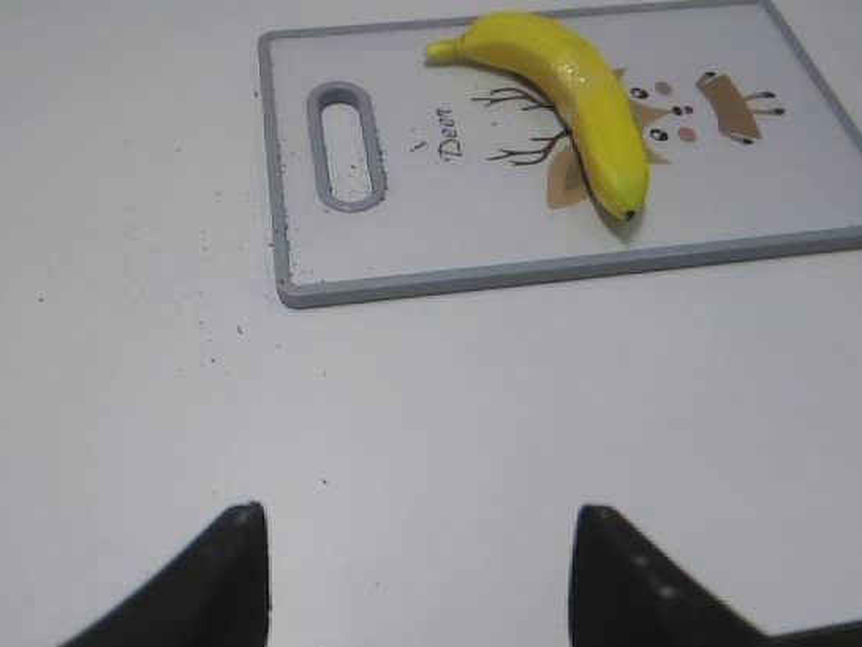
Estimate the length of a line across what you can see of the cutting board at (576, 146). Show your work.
Actual size ≈ 35.1 cm
Edge pixels: (269, 171), (852, 124)
Size in the image = √((852 − 269)² + (171 − 124)²) = 585 px
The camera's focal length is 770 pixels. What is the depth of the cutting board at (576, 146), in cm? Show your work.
Distance = focal length × actual size / size in the image = 770 × 35.1 / 585 = 46.2 cm
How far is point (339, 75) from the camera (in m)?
0.508
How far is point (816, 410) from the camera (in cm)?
37.4
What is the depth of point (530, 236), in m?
0.431
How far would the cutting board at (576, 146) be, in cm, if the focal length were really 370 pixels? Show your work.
Distance = focal length × actual size / size in the image = 370 × 35.1 / 585 = 22.2 cm
